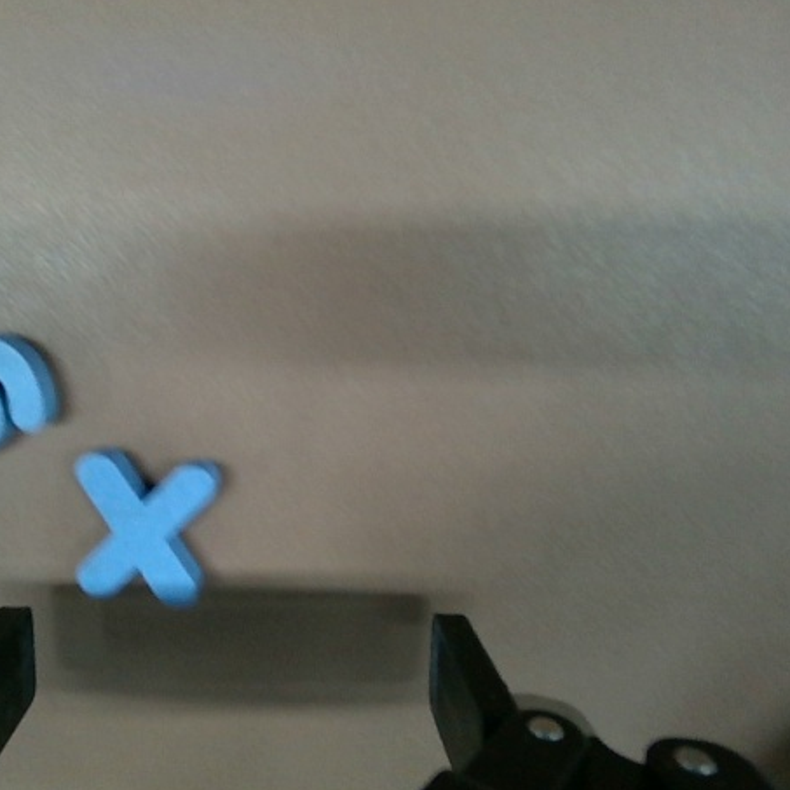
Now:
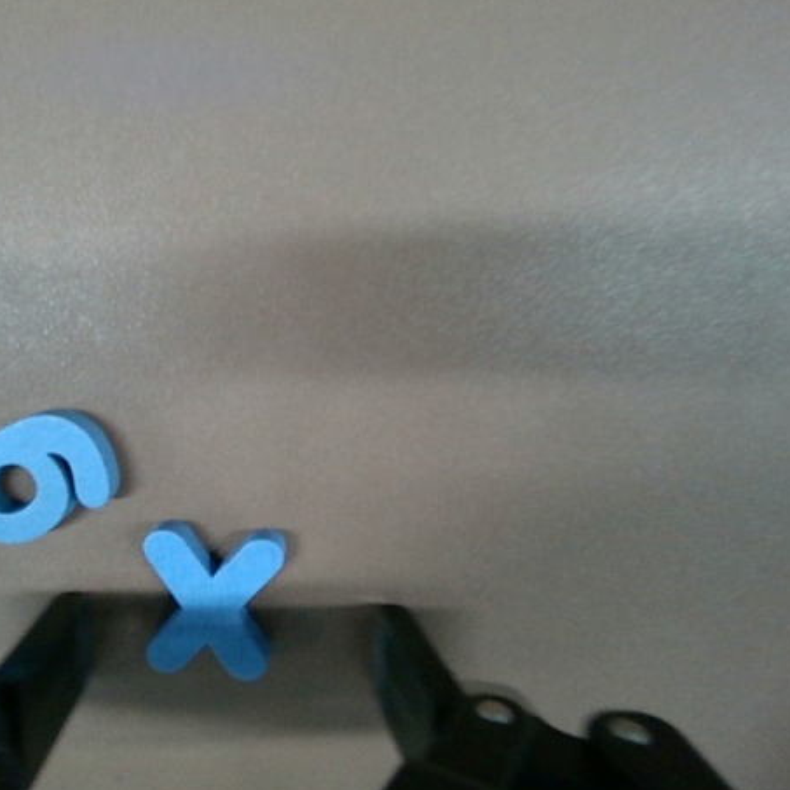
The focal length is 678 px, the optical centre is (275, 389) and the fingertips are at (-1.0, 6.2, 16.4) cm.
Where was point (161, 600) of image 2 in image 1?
[95, 529]
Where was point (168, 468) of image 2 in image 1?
[108, 399]
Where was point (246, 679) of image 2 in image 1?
[175, 606]
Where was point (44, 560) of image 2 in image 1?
out of view
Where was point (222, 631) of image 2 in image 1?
[151, 554]
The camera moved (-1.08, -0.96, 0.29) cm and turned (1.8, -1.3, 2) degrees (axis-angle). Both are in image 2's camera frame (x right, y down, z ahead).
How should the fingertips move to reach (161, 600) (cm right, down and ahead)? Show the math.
In image 1: (95, 529)
Lens distortion: small
Corrected for the turn = (95, 529) rotated by (-1.8, 1.3, -2) degrees = (116, 556)
Shift in x = 116 - 161 = -45 px
Pixels from centre = 116 - 275 = -159 px
Depth = (focal length * move right - pixels from centre * move ahead) / shift = (678 * (-1.08) - (-159) * 0.29) / (-45) = (-732.24 - (-46.11)) / (-45) = -686.13 / (-45) = 15.2 cm
Right of the camera = (x - centre x) * depth / focal length = (161 - 275) * 15.2 / 678 = -2.6 cm
Down from the camera = (y - centre y) * depth / focal length = (600 - 389) * 15.2 / 678 = 4.7 cm
From the fingertips = (right, down, depth) - fingertips = (-2.6, 4.7, 15.2) - (-1.0, 6.2, 16.4) = (-1.6, -1.5, -1.2) cm
Between the fingers? maybe
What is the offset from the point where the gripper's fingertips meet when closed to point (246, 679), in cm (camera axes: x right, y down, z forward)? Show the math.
In image 1: (175, 606)
Lens distortion: small
Corrected for the turn = (175, 606) rotated by (-1.8, 1.3, -2) degrees = (198, 632)
Shift in x = 198 - 246 = -48 px
Pixels from centre = 198 - 275 = -77 px
Depth = (focal length * move right - pixels from centre * move ahead) / shift = (678 * (-1.08) - (-77) * 0.29) / (-48) = (-732.24 - (-22.33)) / (-48) = -709.91 / (-48) = 14.8 cm
Right of the camera = (x - centre x) * depth / focal length = (246 - 275) * 14.8 / 678 = -0.6 cm
Down from the camera = (y - centre y) * depth / focal length = (679 - 389) * 14.8 / 678 = 6.3 cm
From the fingertips = (right, down, depth) - fingertips = (-0.6, 6.3, 14.8) - (-1.0, 6.2, 16.4) = (0.4, 0.1, -1.6) cm
Between the fingers? yes
